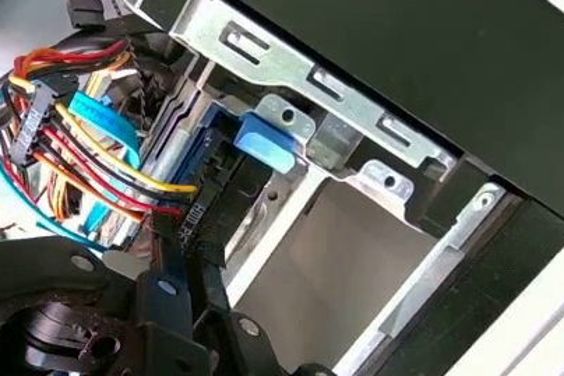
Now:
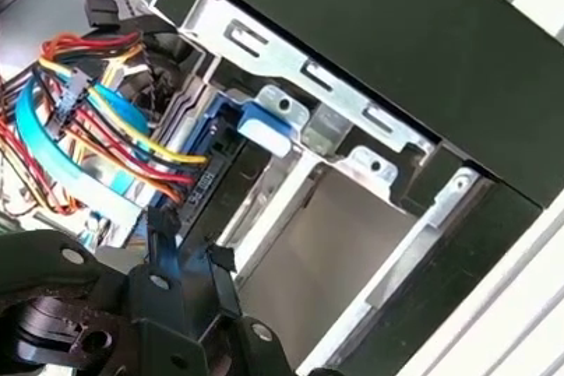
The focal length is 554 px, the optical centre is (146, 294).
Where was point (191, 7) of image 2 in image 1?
[182, 9]
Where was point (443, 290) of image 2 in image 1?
[465, 317]
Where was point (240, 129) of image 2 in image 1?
[238, 143]
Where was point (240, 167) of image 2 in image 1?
[238, 183]
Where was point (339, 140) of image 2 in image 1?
[349, 152]
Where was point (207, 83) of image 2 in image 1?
[201, 89]
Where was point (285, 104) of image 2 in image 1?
[288, 115]
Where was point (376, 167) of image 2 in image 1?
[390, 182]
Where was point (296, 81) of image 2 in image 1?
[301, 90]
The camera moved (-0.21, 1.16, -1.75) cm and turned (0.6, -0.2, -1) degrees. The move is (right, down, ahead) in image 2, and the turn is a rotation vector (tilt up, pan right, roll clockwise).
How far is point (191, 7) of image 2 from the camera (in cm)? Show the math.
In image 1: (182, 9)
Lens distortion: small
Without the rotation = (182, 9) rotated by (-0.6, 0.2, 1) degrees = (189, 17)
Parallax in y = 17 − 7 = 10 px
Pixels from centre = 17 − 294 = -277 px
Depth = (focal length × move down − pixels from centre × move ahead) / parallax = (554 × 1.16 − (-277) × (-1.75)) / 10 = (642.64 − 484.75) / 10 = 157.89 / 10 = 15.8 cm
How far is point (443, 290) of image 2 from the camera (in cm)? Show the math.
In image 1: (465, 317)
Lens distortion: small
Without the rotation = (465, 317) rotated by (-0.6, 0.2, 1) degrees = (467, 328)
Parallax in y = 328 − 290 = 38 px
Pixels from centre = 328 − 294 = 34 px
Depth = (focal length × move down − pixels from centre × move ahead) / parallax = (554 × 1.16 − 34 × (-1.75)) / 38 = (642.64 − (-59.5)) / 38 = 702.14 / 38 = 18.5 cm
